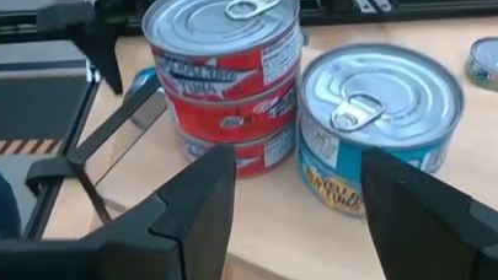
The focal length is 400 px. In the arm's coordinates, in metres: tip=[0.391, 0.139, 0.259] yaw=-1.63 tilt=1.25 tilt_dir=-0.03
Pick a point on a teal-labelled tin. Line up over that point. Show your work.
Teal-labelled tin: pixel (381, 95)
Spot straight below the gripper: below the picture
Gap right in the picture: about 0.046 m
Gap up in the picture: about 0.090 m
Picture right, in the arm's axes = (cos(yaw), sin(yaw)) = (cos(-1.63), sin(-1.63)) = (-0.059, -0.998)
Picture up, in the arm's axes = (-sin(yaw), cos(yaw)) = (0.998, -0.059)
Move = gap right * picture right + gap up * picture up = 0.046 * (-0.059, -0.998) + 0.090 * (0.998, -0.059) = (0.087, -0.051) m
Target = tip + move = (0.391, 0.139) + (0.087, -0.051) = (0.478, 0.088) m
Distance to move = sqrt(0.087^2 + (-0.051)^2) = 0.101 m
Lined up to begin with (within 0.02 m)? 0.101 >= 0.02, so no
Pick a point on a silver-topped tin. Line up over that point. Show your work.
Silver-topped tin: pixel (220, 23)
Spot straight below the gripper: below the picture
Gap right in the picture: about -0.036 m
Gap up in the picture: about 0.111 m
Picture right, in the arm's axes = (cos(yaw), sin(yaw)) = (cos(-1.63), sin(-1.63)) = (-0.059, -0.998)
Picture up, in the arm's axes = (-sin(yaw), cos(yaw)) = (0.998, -0.059)
Move = gap right * picture right + gap up * picture up = -0.036 * (-0.059, -0.998) + 0.111 * (0.998, -0.059) = (0.113, 0.029) m
Target = tip + move = (0.391, 0.139) + (0.113, 0.029) = (0.504, 0.168) m
Distance to move = sqrt(0.113^2 + 0.029^2) = 0.117 m
Lined up to begin with (within 0.02 m)? 0.117 >= 0.02, so no
